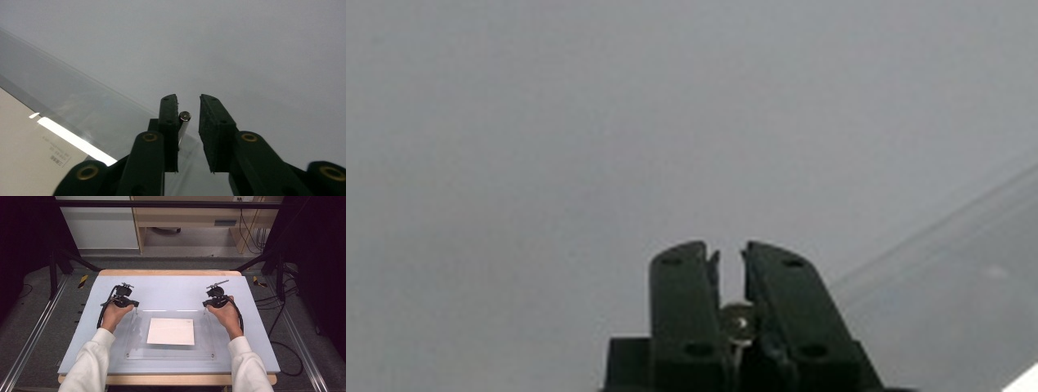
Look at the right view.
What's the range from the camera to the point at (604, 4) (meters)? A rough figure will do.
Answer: about 0.18 m
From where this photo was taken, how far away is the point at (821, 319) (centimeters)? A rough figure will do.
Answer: about 9 cm
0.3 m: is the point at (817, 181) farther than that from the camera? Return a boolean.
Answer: false
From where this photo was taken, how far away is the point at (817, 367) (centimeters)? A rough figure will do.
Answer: about 8 cm
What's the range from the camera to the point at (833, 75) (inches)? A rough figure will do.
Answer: about 7 in
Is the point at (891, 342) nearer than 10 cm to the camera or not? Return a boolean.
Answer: false
